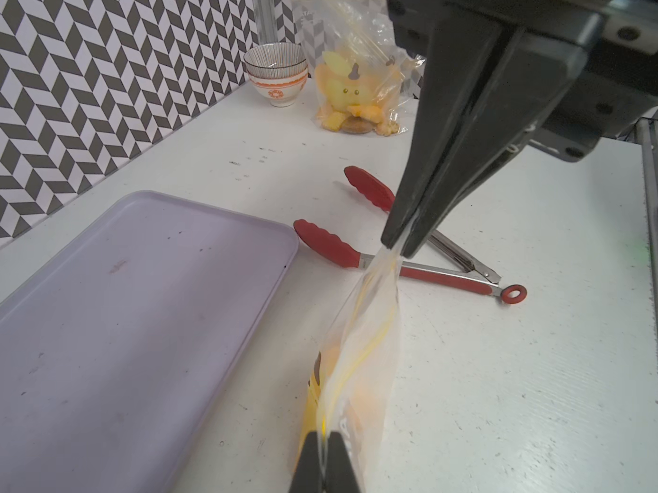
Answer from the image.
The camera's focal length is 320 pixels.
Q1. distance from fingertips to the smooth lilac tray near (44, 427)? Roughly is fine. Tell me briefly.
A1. Around 28 centimetres to the smooth lilac tray.

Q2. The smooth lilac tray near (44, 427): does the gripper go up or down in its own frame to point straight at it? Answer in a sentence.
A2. It's down in the gripper's frame.

